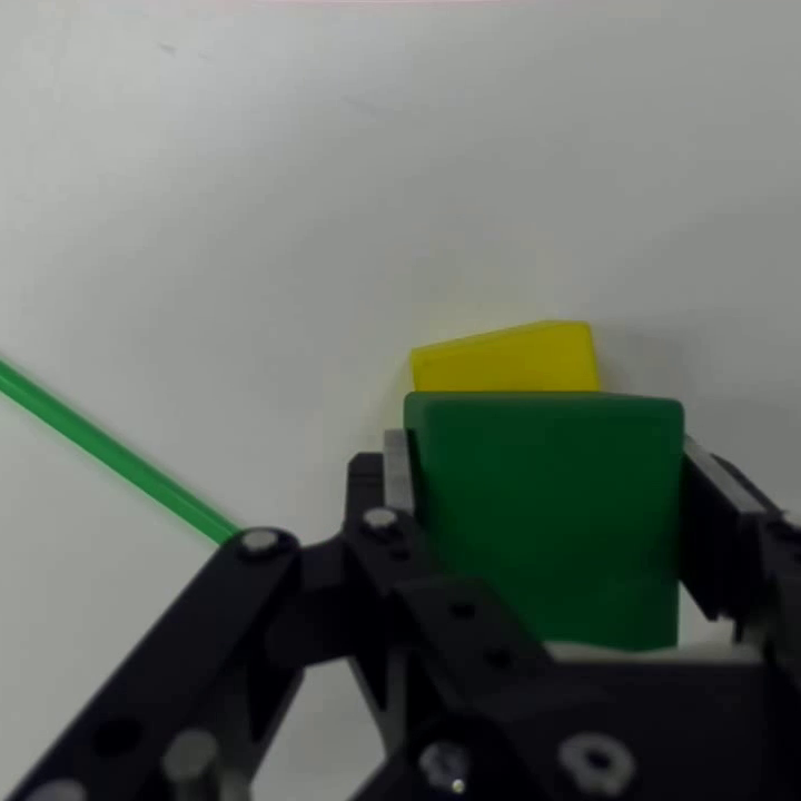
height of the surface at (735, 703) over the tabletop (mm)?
~175 mm.
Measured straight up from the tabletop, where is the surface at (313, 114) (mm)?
~0 mm.
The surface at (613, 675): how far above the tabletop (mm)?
~171 mm.
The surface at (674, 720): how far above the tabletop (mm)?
~178 mm.
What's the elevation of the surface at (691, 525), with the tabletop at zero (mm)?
~110 mm.
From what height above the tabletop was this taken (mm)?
~257 mm.
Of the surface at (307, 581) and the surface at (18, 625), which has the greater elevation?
The surface at (307, 581).
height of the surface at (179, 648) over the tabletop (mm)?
~166 mm.
